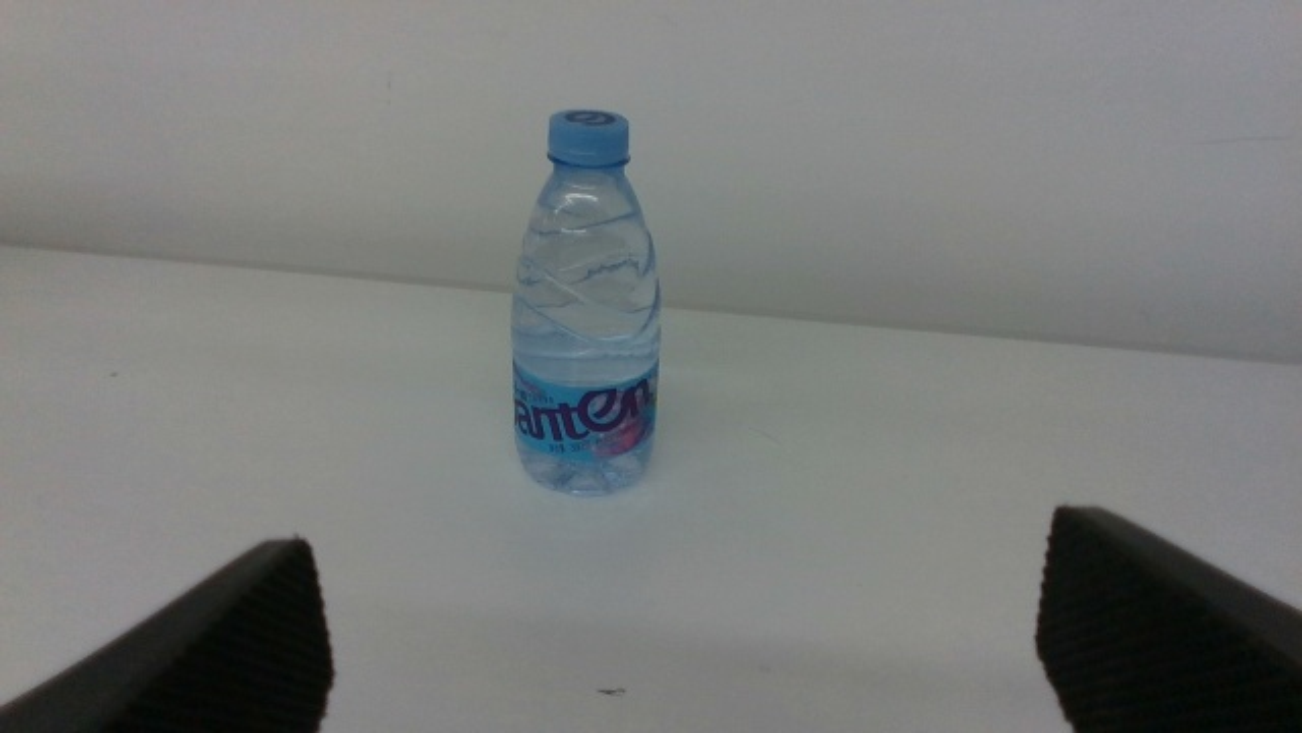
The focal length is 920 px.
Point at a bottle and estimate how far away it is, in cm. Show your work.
Position in the image: (584, 304)
Endpoints: (585, 110), (585, 493)
Span in pixels = 493 - 110 = 383 px
Actual span ~ 16.2 cm
Depth = focal length * actual span / span in pixels = 920 * 16.2 / 383 = 38.9 cm
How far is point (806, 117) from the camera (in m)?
0.571
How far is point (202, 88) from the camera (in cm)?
59.0
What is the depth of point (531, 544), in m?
0.381
